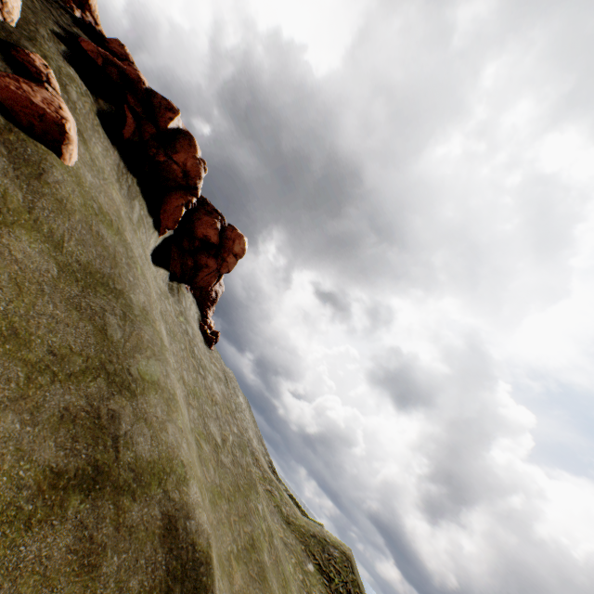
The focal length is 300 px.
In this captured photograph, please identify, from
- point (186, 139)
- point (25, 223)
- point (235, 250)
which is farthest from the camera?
point (235, 250)

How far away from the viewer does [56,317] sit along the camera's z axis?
895 cm

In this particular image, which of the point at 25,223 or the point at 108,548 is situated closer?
the point at 108,548

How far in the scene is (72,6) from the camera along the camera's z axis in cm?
2000

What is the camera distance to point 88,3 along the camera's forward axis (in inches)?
827

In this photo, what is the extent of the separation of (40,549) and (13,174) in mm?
9711

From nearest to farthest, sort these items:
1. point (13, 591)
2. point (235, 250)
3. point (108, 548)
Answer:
point (13, 591), point (108, 548), point (235, 250)

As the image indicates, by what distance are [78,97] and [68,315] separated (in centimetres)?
1140

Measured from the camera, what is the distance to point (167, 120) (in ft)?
66.4

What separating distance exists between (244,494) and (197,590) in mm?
12496

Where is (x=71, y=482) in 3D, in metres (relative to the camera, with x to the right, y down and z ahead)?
(-5.73, 4.69, 7.53)

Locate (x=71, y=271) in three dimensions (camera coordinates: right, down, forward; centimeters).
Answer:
(-760, -86, 999)

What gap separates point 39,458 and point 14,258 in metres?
5.18

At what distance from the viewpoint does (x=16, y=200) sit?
335 inches

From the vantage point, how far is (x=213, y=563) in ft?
35.9

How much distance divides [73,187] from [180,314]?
1406 cm

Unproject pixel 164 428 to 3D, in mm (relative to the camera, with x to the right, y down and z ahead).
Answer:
(-5239, 5203, 11766)

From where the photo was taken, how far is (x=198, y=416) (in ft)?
63.9

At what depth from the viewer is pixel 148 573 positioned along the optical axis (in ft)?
27.7

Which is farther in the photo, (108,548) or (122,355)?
(122,355)

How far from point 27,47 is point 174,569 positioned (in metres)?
19.8

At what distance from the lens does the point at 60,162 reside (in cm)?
1063

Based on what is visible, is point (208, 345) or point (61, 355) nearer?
point (61, 355)
